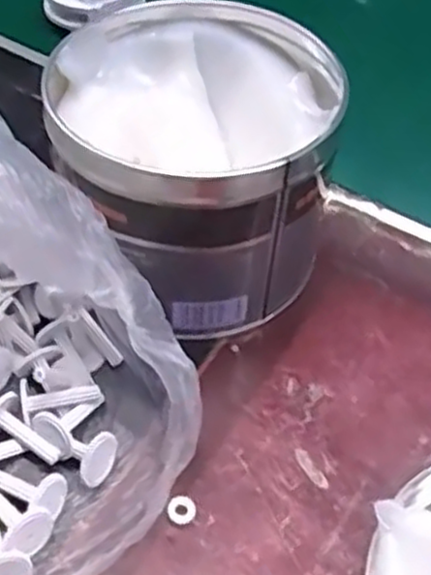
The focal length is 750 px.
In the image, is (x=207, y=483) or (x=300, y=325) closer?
(x=207, y=483)

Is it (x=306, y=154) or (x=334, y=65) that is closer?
(x=306, y=154)

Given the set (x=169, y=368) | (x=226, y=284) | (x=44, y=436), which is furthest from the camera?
(x=226, y=284)

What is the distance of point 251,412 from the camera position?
0.33 metres

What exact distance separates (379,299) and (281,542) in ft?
0.42

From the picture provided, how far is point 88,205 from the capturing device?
276 millimetres

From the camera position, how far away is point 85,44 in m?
0.33

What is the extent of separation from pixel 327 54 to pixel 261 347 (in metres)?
0.14

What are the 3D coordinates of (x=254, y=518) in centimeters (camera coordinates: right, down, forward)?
(1.4, 8.7, 30.0)

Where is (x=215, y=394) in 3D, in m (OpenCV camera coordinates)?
(0.000, 0.045, 0.331)

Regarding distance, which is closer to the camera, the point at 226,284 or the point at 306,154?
the point at 306,154

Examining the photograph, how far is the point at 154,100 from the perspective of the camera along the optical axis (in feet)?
1.17

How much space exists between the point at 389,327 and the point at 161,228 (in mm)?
125

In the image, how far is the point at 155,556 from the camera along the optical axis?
29.1 centimetres

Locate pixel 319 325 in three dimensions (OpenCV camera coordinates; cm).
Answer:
(4.8, 1.7, 35.8)

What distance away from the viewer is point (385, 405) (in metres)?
0.34

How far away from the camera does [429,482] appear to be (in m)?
0.31

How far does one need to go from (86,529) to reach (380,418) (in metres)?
0.13

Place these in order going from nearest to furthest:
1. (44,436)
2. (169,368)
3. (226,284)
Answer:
(169,368)
(44,436)
(226,284)

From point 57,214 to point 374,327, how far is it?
0.17 meters

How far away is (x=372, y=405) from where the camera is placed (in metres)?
0.34

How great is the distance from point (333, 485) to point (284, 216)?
0.353 ft

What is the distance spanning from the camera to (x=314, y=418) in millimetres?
330
